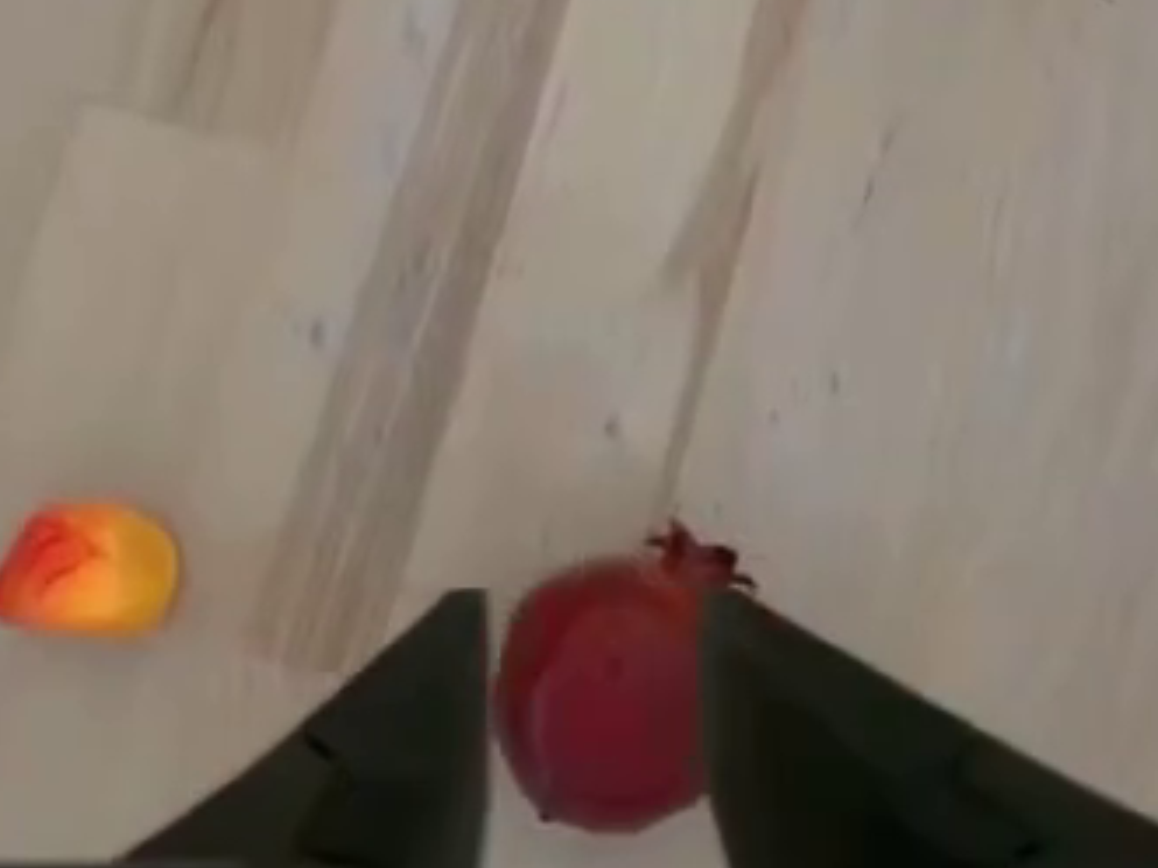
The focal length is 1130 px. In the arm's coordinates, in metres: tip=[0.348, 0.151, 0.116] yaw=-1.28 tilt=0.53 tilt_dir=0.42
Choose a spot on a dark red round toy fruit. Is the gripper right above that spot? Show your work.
Dark red round toy fruit: at (603, 691)
Where the gripper would land: (577, 629)
Gap right in the picture ≈ 0.004 m
Gap up in the picture ≈ -0.010 m
Picture right, in the arm's axes = (cos(yaw), sin(yaw)) = (cos(-1.28), sin(-1.28)) = (0.287, -0.958)
Picture up, in the arm's axes = (-sin(yaw), cos(yaw)) = (0.958, 0.287)
Move = gap right × picture right + gap up × picture up = 0.004 × (0.287, -0.958) + (-0.010) × (0.958, 0.287) = (-0.008, -0.007) m
Goal = tip + move = (0.348, 0.151) + (-0.008, -0.007) = (0.340, 0.144) m
Distance to move = √((-0.008)² + (-0.007)²) = 0.011 m
Lined up (within 0.02 m)? 0.011 < 0.02, so yes
